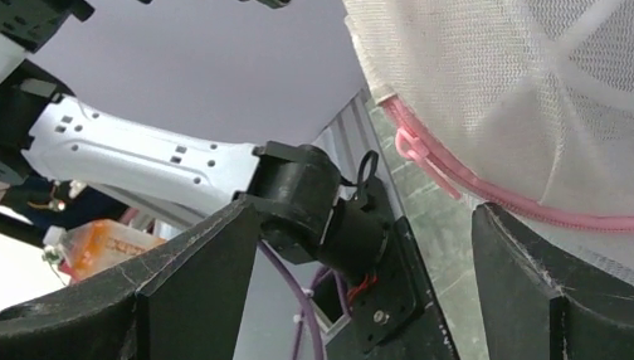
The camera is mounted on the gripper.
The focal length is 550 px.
Of the point at column 458, row 122 and the point at column 35, row 199, which has the smaller depth? Reply in plain English. The point at column 458, row 122 and the point at column 35, row 199 differ in depth, and the closer of them is the point at column 458, row 122.
Depth reading at the point at column 505, row 9? Report lengths in millimeters. Reply in plain English. The camera is separated from the point at column 505, row 9 by 114 millimetres.
How far does the camera sit from the point at column 184, row 306? Report lengths in millimeters. Reply in plain English. The point at column 184, row 306 is at a depth of 102 millimetres.
Depth estimate for the point at column 488, row 252, please. Report lengths in millimeters. Reply in plain English. From the viewpoint of this photo, the point at column 488, row 252 is 122 millimetres away.
Depth reading at the point at column 336, row 179? Report lengths in millimeters. Reply in plain English. Along the camera's viewing axis, the point at column 336, row 179 is 483 millimetres out.
I'd like the distance from the camera to the point at column 541, row 132. Report lengths in millimeters. Reply in plain English. From the viewpoint of this photo, the point at column 541, row 132 is 122 millimetres away.
